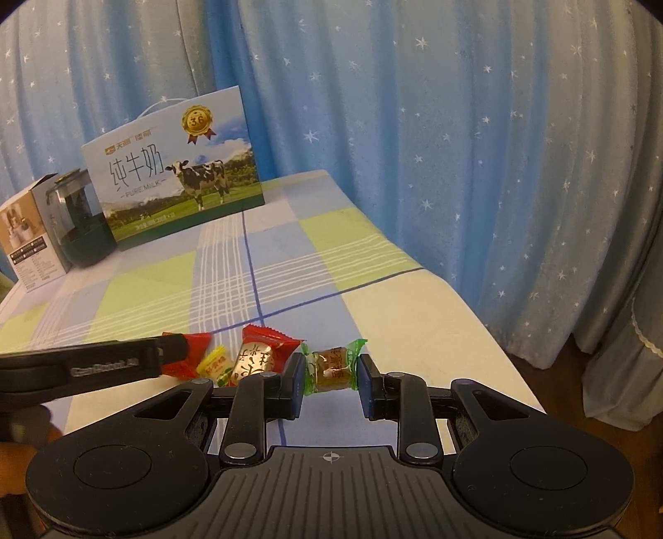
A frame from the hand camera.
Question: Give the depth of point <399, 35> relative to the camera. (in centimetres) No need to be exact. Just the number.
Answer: 46

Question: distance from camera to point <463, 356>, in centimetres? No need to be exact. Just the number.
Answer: 22

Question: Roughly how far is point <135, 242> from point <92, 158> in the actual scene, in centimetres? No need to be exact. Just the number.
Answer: 17

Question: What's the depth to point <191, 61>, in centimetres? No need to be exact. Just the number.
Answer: 44

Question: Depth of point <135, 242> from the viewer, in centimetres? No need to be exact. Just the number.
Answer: 45

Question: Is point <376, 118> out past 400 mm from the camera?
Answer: yes

